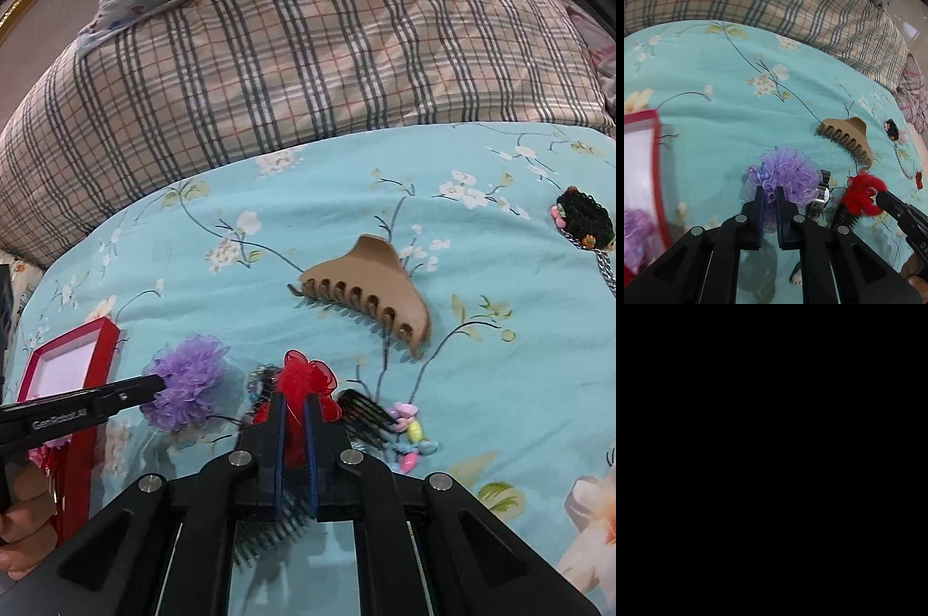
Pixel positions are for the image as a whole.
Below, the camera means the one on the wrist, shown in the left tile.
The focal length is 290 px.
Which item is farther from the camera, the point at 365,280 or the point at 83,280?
the point at 83,280

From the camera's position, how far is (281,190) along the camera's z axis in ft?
1.019

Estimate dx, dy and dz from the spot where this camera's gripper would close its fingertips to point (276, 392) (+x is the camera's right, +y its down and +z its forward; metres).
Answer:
(-0.006, -0.010, -0.014)

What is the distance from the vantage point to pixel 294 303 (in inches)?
9.65

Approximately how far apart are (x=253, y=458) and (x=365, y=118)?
16.27 inches

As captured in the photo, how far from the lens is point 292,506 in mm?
138

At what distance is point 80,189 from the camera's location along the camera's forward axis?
14.29 inches

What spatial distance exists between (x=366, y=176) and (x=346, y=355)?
19.4 centimetres

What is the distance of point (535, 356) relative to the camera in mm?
134

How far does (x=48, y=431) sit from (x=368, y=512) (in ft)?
0.445

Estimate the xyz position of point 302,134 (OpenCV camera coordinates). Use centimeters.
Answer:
(-0.4, -23.8, 35.0)

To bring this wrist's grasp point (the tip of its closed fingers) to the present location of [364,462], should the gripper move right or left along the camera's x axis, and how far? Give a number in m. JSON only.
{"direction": "right", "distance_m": 0.023}

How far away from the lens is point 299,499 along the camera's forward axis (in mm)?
139

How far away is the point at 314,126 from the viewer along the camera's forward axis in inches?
13.47

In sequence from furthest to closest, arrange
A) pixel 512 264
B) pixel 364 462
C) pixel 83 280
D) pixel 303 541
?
pixel 83 280, pixel 512 264, pixel 303 541, pixel 364 462

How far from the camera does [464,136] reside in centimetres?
27.7

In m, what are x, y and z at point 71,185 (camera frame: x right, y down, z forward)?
(-0.404, -0.224, 0.350)

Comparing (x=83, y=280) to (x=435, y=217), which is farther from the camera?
(x=83, y=280)

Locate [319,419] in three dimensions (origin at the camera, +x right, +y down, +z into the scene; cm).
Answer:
(0.4, 3.9, 9.7)

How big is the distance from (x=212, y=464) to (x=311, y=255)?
0.702 feet

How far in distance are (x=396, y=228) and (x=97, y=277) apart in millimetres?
406

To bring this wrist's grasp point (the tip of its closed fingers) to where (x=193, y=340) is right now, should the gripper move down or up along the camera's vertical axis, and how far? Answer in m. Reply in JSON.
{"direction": "up", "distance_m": 0.021}

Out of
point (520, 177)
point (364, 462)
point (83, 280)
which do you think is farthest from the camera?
point (83, 280)

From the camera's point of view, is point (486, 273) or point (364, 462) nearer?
point (364, 462)

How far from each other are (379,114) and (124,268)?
0.408 metres

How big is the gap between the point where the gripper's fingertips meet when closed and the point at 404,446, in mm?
68

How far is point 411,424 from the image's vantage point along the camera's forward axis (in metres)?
0.143
